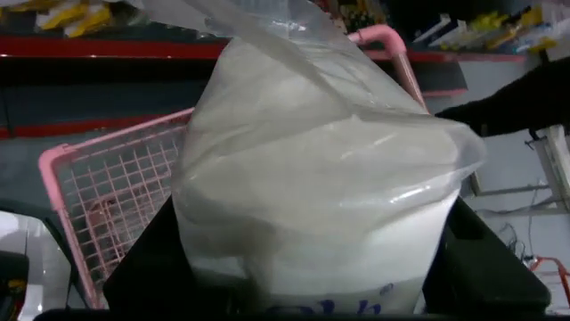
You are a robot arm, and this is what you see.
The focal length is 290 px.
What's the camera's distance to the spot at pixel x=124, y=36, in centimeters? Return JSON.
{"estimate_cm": 66.7}

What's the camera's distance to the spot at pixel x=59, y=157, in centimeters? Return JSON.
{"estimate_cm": 39.6}

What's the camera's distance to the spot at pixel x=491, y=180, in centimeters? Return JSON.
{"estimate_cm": 215.5}

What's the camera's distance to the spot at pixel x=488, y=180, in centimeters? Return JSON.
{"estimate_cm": 213.7}

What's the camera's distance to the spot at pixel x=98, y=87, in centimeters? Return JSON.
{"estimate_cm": 97.5}

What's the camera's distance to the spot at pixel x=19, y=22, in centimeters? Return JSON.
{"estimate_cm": 58.1}

